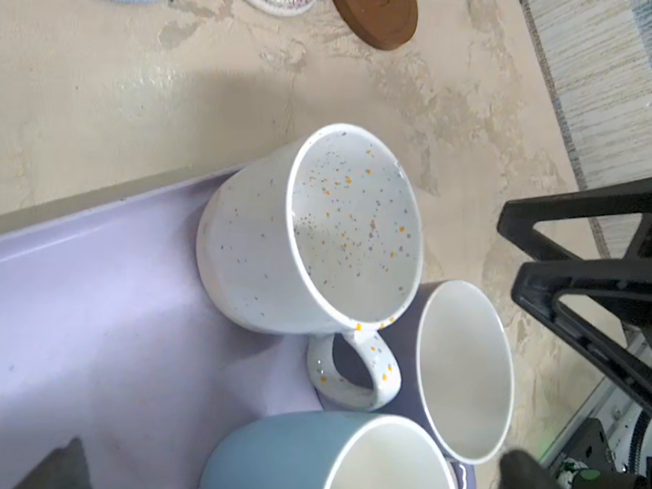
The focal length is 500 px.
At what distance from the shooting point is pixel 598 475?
450 millimetres

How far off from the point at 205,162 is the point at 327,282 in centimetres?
9.8

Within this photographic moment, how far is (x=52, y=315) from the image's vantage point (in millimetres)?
224

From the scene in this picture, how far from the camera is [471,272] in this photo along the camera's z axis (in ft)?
1.518

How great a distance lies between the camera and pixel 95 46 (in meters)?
0.258

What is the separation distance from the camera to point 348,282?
0.279 m

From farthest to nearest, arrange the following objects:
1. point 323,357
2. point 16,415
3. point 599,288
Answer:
point 323,357, point 16,415, point 599,288

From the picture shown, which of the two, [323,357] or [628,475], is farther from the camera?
[628,475]

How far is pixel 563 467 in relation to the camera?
1.631 feet

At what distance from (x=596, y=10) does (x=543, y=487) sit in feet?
2.370

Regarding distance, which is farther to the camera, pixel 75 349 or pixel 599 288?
pixel 75 349

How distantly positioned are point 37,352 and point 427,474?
177 millimetres

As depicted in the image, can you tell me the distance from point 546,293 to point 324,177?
12.8 centimetres

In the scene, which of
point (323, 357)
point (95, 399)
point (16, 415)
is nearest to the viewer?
point (16, 415)

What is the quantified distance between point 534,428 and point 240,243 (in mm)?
375

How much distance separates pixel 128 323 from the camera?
248 mm

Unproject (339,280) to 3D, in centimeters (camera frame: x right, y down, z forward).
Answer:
(0.6, 1.7, 28.5)

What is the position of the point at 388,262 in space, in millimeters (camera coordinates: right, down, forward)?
(31, 7, 265)

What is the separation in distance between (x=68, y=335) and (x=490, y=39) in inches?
20.98

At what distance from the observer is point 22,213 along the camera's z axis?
0.224 m

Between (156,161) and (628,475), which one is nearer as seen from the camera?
(156,161)

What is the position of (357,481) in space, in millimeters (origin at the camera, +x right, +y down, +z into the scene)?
(13, 103, 250)

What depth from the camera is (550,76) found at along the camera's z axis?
70.6 cm
